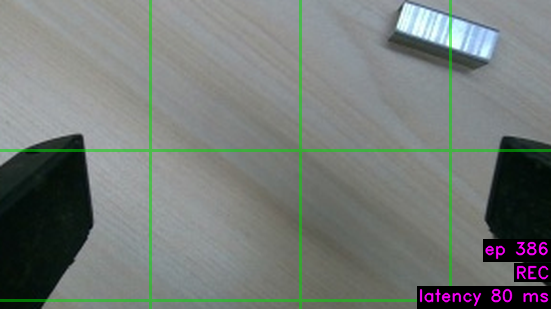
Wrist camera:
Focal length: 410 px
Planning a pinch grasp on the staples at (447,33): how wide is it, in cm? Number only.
1.4
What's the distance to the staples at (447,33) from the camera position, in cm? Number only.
14.3
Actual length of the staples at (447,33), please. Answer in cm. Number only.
3.5
